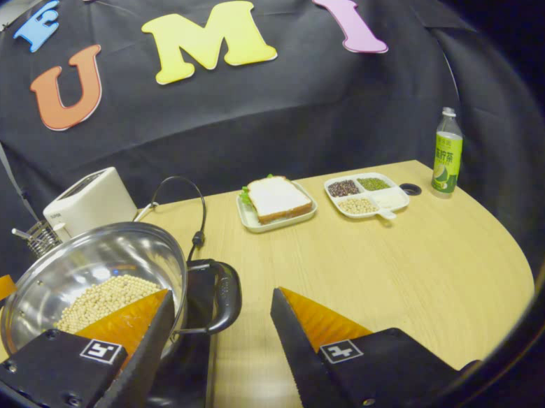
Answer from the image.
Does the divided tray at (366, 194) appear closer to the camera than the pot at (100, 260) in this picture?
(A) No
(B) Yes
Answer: (A)
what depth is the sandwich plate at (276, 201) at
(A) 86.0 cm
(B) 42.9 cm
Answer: (B)
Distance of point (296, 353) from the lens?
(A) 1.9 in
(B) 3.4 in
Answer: (B)
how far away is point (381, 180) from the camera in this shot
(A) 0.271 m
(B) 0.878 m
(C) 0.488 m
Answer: (C)
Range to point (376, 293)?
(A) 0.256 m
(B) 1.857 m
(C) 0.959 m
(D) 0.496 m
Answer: (A)
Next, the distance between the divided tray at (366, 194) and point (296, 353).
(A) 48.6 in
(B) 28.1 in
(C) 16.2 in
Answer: (C)
